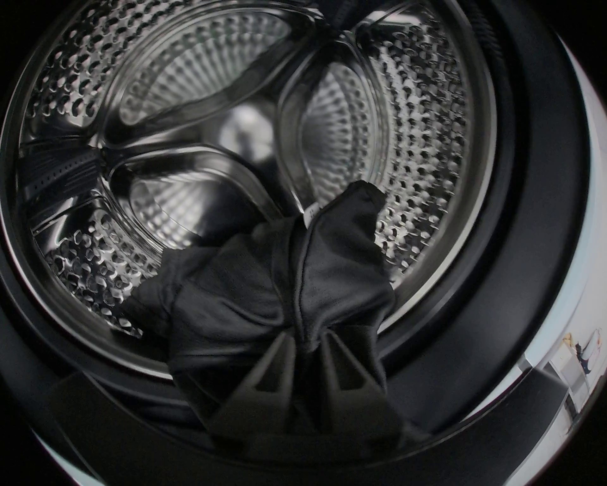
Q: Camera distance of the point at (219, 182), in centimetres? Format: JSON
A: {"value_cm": 21.8}
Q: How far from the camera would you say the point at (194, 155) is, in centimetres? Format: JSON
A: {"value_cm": 19.0}
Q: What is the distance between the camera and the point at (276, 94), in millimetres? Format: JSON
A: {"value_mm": 175}
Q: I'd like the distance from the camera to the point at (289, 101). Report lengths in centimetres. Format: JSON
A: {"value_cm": 18.4}
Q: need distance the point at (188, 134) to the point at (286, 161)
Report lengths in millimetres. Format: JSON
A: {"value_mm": 147}
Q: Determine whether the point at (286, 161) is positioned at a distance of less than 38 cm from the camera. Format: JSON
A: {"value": true}
